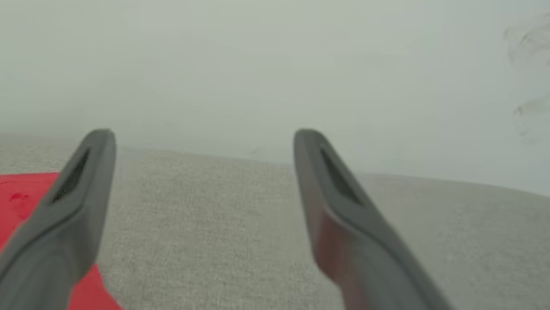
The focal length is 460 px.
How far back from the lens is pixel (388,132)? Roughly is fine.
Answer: 67 centimeters
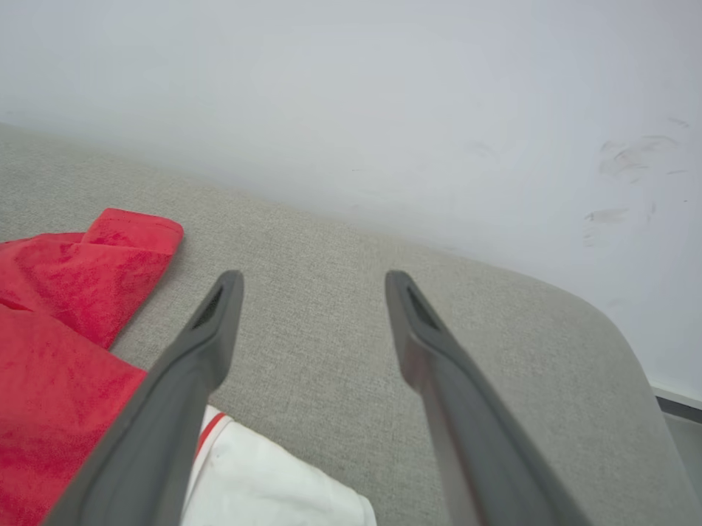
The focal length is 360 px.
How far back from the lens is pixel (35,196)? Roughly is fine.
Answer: 34 centimeters
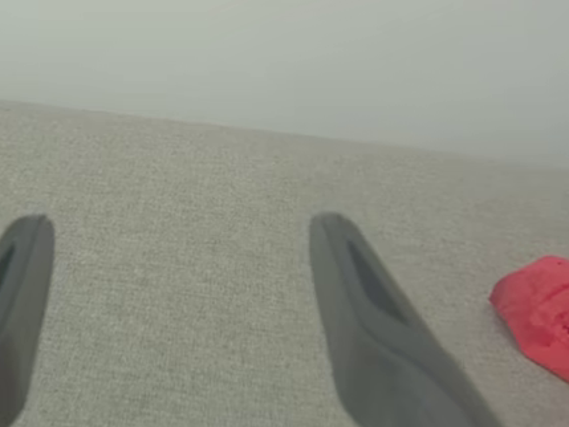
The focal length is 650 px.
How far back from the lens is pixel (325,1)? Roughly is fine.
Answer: 63 centimeters
